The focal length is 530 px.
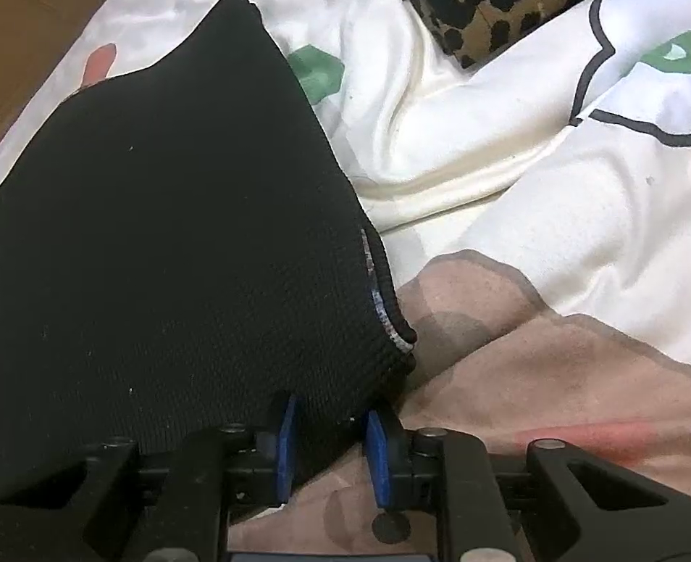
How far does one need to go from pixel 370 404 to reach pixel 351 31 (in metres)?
0.169

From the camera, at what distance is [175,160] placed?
7.84 inches

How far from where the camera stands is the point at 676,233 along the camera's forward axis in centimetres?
13.5

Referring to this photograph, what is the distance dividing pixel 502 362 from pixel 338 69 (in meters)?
0.149

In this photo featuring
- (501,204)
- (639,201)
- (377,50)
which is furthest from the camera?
(377,50)

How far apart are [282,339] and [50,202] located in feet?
0.602

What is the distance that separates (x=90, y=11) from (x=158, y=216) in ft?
1.297

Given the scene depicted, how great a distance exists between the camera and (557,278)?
0.474 ft

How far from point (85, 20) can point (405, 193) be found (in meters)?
0.447

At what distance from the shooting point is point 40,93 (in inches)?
17.30

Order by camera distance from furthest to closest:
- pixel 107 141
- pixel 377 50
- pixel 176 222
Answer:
1. pixel 107 141
2. pixel 377 50
3. pixel 176 222

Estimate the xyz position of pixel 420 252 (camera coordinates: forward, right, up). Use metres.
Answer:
(0.182, 0.025, 0.010)

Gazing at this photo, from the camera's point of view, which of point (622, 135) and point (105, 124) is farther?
point (105, 124)

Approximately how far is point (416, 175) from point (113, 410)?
13.1 centimetres

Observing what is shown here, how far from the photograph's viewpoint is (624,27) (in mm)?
159

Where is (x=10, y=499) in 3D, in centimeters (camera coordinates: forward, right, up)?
(6.2, -4.7, -3.1)

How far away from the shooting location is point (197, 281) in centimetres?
16.8

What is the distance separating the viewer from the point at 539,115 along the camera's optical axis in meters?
0.171

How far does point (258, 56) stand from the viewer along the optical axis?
21.8 cm

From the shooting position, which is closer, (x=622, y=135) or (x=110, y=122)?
(x=622, y=135)

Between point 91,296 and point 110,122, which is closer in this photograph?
point 91,296

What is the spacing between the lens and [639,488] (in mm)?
68

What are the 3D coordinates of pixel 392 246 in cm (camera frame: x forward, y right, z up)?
(18.9, 1.6, 1.2)
